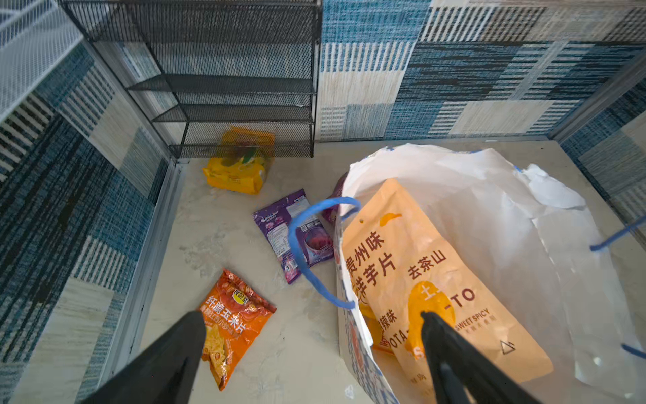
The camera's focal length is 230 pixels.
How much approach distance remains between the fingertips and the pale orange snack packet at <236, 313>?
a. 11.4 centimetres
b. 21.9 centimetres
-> b
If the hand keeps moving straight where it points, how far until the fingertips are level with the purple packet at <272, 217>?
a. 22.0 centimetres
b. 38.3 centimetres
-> b
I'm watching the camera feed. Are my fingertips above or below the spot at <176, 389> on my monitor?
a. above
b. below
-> a
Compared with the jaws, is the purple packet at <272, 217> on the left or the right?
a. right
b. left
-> b
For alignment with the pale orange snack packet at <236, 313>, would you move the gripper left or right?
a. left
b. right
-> a
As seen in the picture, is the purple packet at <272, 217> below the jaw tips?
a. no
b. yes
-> a
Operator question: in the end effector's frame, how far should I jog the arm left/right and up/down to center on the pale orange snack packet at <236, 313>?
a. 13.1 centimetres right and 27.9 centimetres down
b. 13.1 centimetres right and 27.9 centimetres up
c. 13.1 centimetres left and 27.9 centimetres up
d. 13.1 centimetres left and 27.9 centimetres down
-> d
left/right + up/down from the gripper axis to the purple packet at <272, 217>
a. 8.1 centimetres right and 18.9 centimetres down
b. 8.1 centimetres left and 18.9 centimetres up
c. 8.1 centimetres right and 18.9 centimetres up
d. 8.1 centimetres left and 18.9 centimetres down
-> d
